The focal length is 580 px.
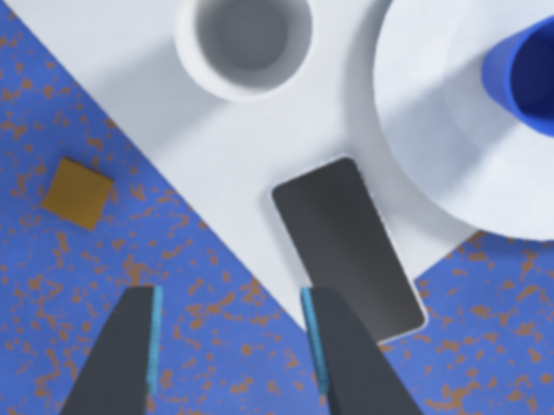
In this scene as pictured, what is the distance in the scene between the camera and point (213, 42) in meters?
0.414

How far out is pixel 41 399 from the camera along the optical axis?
518 millimetres

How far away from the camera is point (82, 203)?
1.527ft

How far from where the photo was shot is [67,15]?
429mm

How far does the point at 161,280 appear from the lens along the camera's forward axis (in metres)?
0.489

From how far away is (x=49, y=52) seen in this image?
1.438 ft

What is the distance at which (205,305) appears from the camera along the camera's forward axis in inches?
19.46

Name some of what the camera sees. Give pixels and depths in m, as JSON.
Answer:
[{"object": "tile", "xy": [77, 193], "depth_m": 0.463}, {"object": "phone", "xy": [348, 245], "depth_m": 0.470}]
